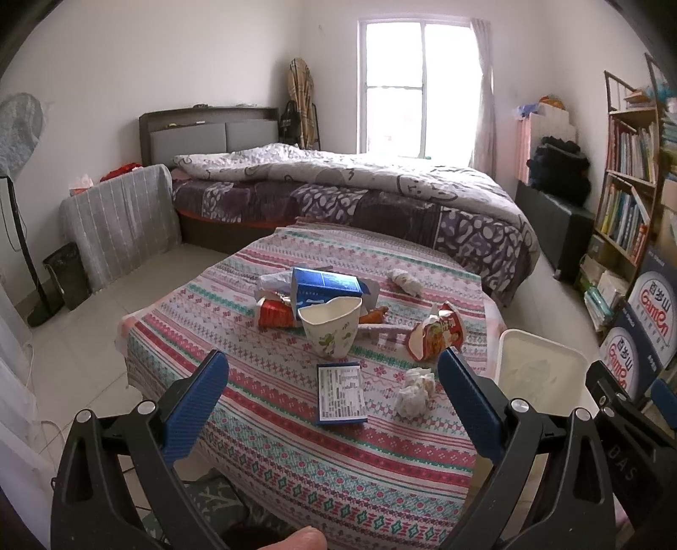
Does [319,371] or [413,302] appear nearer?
[319,371]

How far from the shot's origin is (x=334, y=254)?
2.055ft

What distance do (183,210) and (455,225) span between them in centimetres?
133.4

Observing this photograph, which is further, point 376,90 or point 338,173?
point 376,90

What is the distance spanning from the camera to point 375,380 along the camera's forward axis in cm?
32.7

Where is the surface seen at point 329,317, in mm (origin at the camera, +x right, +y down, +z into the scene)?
(-4, 47, 333)

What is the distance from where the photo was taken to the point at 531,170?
1.407 m

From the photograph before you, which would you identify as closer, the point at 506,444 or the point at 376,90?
the point at 506,444

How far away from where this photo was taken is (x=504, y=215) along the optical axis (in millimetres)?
666

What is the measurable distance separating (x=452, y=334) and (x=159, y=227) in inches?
59.71

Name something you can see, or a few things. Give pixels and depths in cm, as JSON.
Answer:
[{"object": "crumpled tissue", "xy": [417, 391], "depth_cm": 27.0}]

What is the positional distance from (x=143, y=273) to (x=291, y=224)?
3.009 feet

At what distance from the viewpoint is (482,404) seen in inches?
2.72

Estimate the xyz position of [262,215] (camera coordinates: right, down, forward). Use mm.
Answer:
(-278, -257, 978)

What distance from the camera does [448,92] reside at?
6.446 feet

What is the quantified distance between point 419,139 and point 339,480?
2915 millimetres

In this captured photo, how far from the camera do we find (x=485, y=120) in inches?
72.09

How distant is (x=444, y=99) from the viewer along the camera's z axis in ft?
6.630
